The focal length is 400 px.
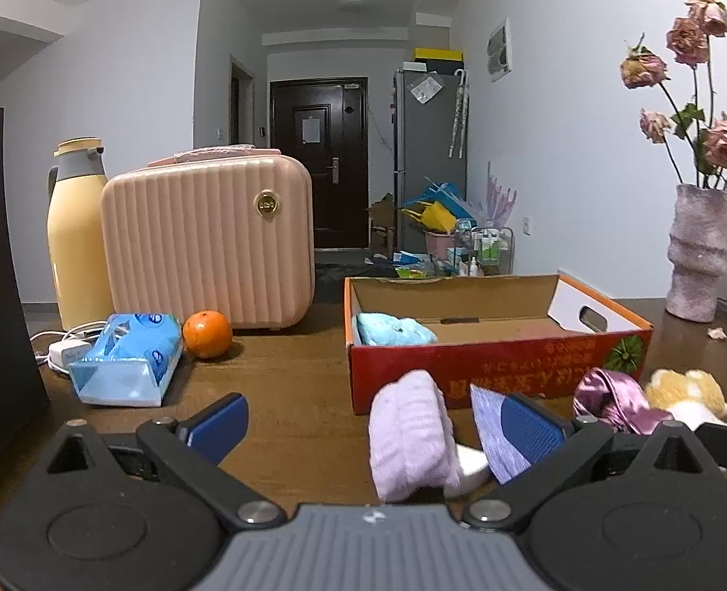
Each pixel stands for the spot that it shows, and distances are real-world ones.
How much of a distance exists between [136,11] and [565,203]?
317.7 centimetres

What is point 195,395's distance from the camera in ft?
1.250

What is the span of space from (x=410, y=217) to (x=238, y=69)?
7.457 ft

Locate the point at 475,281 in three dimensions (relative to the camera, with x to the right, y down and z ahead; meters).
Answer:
(0.160, -0.021, 0.555)

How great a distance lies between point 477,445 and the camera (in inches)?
12.03

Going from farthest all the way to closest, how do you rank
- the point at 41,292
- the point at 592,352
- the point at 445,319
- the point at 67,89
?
the point at 41,292
the point at 67,89
the point at 445,319
the point at 592,352

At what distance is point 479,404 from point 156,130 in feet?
9.479

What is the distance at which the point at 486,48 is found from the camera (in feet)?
7.182

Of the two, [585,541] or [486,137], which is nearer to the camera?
[585,541]

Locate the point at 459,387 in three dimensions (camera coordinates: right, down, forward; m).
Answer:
(0.087, 0.084, 0.348)

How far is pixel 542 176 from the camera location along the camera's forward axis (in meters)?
1.653

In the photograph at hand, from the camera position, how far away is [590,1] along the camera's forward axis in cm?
98.0

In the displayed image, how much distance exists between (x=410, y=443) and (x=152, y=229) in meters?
0.435

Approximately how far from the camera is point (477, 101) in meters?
2.548

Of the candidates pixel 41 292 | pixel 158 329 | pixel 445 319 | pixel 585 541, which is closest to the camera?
pixel 585 541

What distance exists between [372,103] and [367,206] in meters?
1.284

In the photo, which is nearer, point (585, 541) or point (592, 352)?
point (585, 541)

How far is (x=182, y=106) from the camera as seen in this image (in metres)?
2.338

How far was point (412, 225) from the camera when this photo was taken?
3070mm

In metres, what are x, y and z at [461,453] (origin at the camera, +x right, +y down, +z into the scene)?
(0.071, 0.115, 0.266)

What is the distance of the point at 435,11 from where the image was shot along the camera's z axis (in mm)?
3004

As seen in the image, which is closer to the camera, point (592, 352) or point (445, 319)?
point (592, 352)

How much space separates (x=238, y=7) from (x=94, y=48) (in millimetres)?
1432
